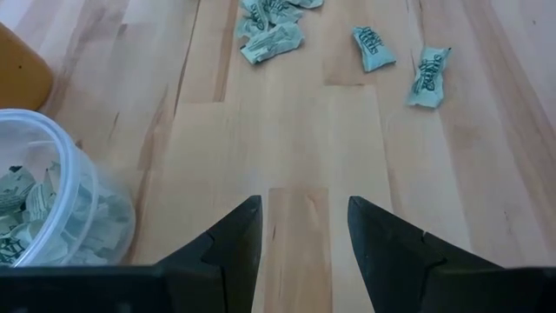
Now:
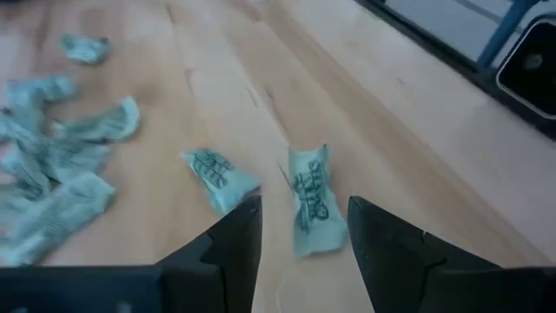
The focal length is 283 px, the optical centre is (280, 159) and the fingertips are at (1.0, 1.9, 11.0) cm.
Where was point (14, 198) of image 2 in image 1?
[250, 25]
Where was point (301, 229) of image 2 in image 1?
[413, 91]
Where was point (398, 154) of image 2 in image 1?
[499, 71]
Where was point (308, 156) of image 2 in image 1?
[435, 51]
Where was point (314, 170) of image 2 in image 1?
[436, 60]
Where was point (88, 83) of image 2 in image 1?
out of view
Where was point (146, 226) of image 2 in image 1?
[320, 63]
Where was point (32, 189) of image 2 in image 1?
[260, 23]
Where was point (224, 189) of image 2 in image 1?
[374, 55]
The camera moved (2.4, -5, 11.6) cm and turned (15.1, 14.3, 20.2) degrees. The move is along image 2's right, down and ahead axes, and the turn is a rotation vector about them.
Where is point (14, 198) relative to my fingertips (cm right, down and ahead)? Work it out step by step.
Match in image 1: (250, 25)
Lens distortion: small
With the camera's turn undone = (250, 25) rotated by (-15.1, -14.3, -20.2) degrees = (149, 131)
Shift in x = 149 - 14 = 135 px
Pixels from centre = 149 - 280 = -131 px
Depth = (focal length * move right - pixels from centre * move ahead) / shift = (283 * 2.4 - (-131) * 11.6) / 135 = (679.2 - (-1519.6)) / 135 = 2198.8 / 135 = 16.3 cm
Right of the camera: about -15.6 cm
Down from the camera: about 2.3 cm
From the fingertips = (right, down, depth) - fingertips = (-15.6, 2.3, 16.3) - (1.0, 1.9, 11.0) = (-16.6, 0.4, 5.3) cm
Between the fingers? no
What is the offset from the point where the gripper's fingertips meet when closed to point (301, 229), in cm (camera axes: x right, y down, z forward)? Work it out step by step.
Match in image 1: (413, 91)
Lens distortion: small
With the camera's turn undone = (413, 91) rotated by (-15.1, -14.3, -20.2) degrees = (317, 142)
Shift in y = 142 - 229 = -87 px
Pixels from centre = 142 - 159 = -17 px
Depth = (focal length * move down - pixels from centre * move ahead) / shift = (283 * (-5) - (-17) * 11.6) / (-87) = (-1415 - (-197.2)) / (-87) = -1217.8 / (-87) = 14.0 cm
Right of the camera = (x - centre x) * depth / focal length = (301 - 280) * 14.0 / 283 = 1.0 cm
Down from the camera = (y - centre y) * depth / focal length = (229 - 159) * 14.0 / 283 = 3.5 cm
From the fingertips = (right, down, depth) - fingertips = (1.0, 3.5, 14.0) - (1.0, 1.9, 11.0) = (0.0, 1.6, 3.0) cm
Between the fingers? no
